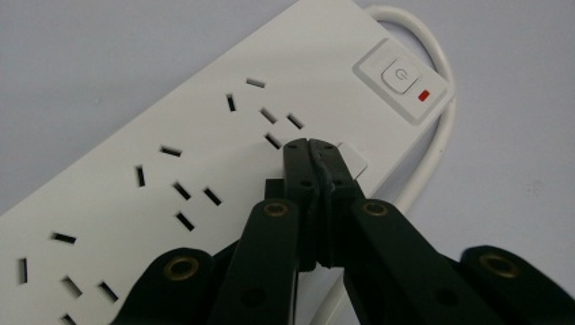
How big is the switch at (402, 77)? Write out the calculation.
Actual size ≈ 1.3 cm
Endpoints: (390, 65), (410, 85)
Size in pixels = √((410 - 390)² + (85 - 65)²) = 28 px
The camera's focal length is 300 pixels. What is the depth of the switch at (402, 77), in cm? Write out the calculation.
Depth = focal length × actual size / size in pixels = 300 × 1.3 / 28 = 13.9 cm
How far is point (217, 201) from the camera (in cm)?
10.7
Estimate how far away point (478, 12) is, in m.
0.187
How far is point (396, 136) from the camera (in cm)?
12.5
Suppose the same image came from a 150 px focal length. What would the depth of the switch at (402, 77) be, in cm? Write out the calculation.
Depth = focal length × actual size / size in pixels = 150 × 1.3 / 28 = 7.0 cm
